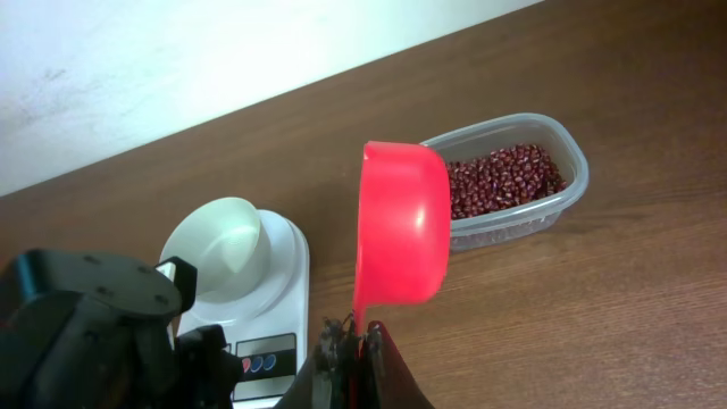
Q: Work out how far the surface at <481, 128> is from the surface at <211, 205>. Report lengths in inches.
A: 12.0
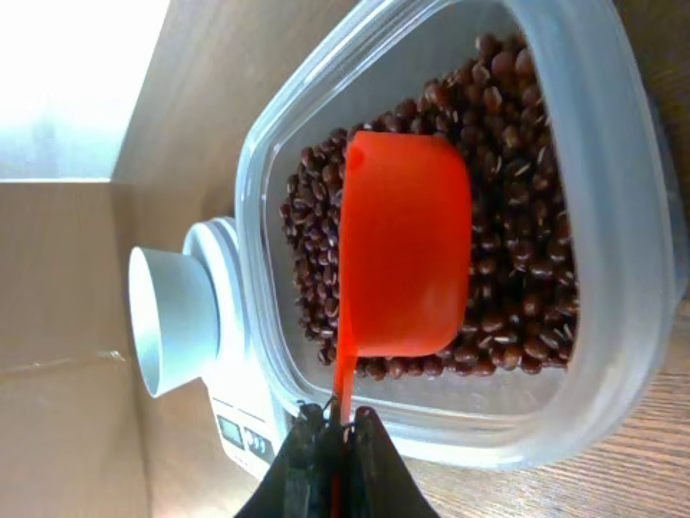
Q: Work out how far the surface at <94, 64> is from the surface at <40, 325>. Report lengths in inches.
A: 25.3
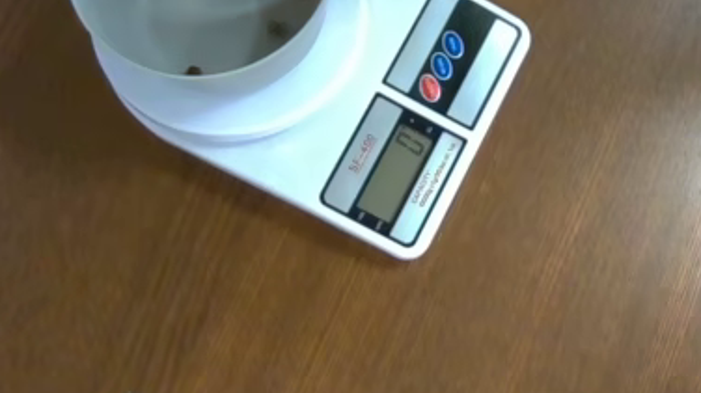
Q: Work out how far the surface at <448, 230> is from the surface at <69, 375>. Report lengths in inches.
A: 8.5
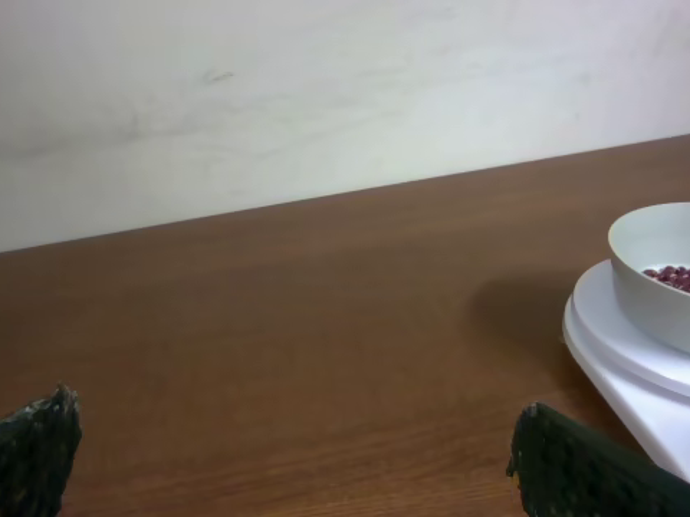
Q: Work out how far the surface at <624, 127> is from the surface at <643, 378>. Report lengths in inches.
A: 19.3
